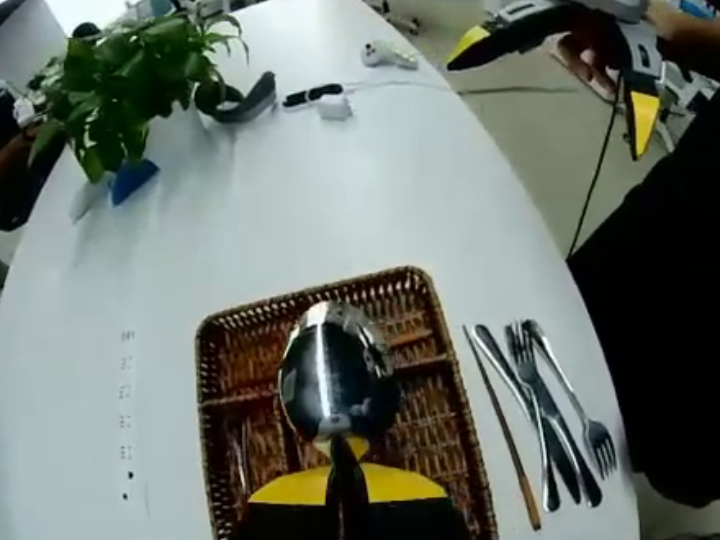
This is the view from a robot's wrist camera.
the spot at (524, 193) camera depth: 442 mm
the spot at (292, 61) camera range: 748 mm
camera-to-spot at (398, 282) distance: 360 mm
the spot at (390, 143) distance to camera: 522 mm
